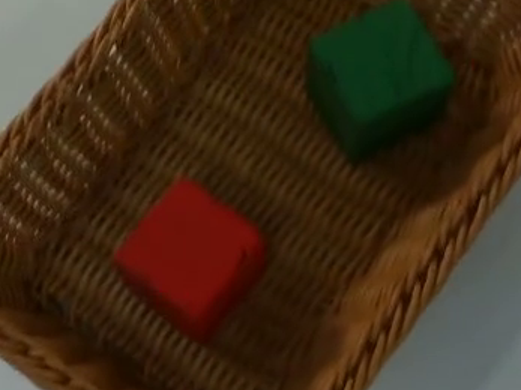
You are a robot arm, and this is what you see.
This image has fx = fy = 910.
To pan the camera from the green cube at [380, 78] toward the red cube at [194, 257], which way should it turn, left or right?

left

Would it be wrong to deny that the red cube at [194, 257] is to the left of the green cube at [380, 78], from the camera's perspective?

yes

